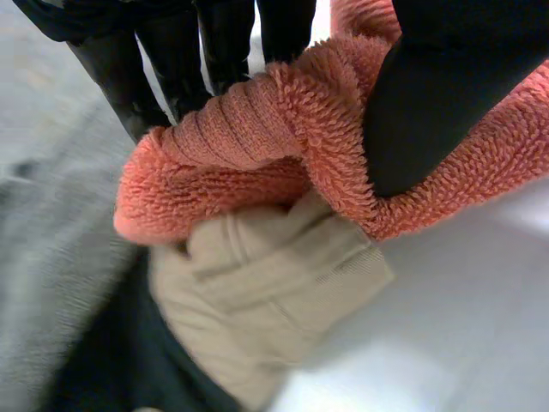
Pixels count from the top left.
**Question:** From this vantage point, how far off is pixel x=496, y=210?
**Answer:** 12.6 cm

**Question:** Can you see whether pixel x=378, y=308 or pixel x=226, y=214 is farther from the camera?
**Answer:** pixel x=378, y=308

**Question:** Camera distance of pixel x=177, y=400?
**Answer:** 14.9 cm

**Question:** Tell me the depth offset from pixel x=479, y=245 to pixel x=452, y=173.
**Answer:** -2.7 cm

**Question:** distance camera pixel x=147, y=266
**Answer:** 15.8 cm

